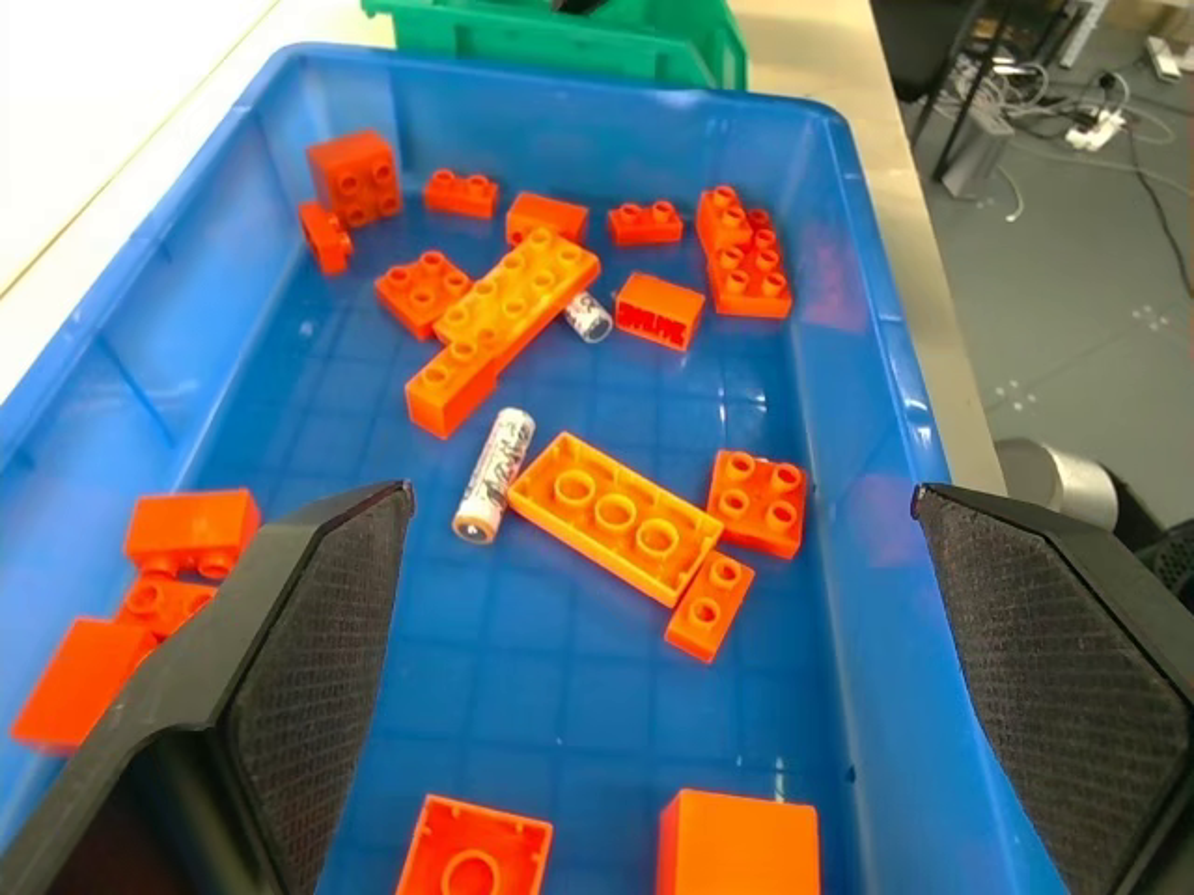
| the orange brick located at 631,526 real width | 3.0 centimetres |
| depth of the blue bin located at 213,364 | 24.6 centimetres |
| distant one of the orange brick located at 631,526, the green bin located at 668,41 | the green bin |
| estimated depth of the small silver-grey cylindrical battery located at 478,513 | 22.2 centimetres |
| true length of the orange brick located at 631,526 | 6.0 centimetres |
